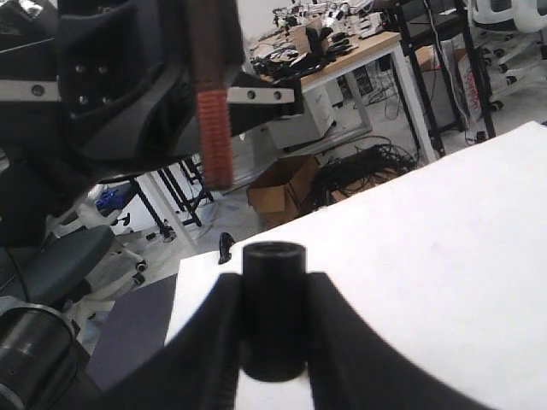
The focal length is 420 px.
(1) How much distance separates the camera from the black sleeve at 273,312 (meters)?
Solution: The depth is 0.105 meters.
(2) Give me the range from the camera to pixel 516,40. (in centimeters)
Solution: 279.6 centimeters from the camera.
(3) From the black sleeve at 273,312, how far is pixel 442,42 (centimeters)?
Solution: Around 231.8 centimeters.
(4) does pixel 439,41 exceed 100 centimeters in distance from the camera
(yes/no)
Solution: Yes
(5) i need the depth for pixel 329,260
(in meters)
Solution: 0.552 meters, roughly.
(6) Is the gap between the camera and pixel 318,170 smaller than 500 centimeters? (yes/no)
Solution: Yes
